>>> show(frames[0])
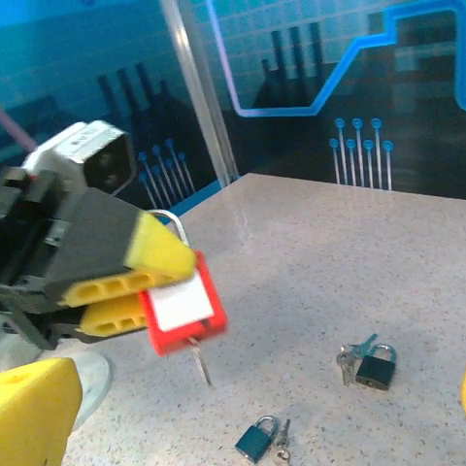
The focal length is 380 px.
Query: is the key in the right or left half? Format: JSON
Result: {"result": "right"}
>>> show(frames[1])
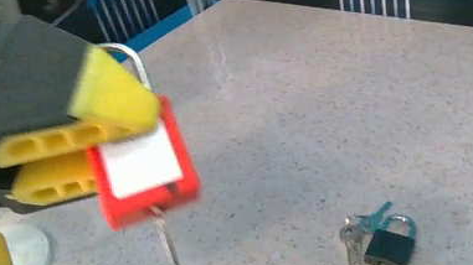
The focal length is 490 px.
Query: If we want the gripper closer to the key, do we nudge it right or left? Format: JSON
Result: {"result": "right"}
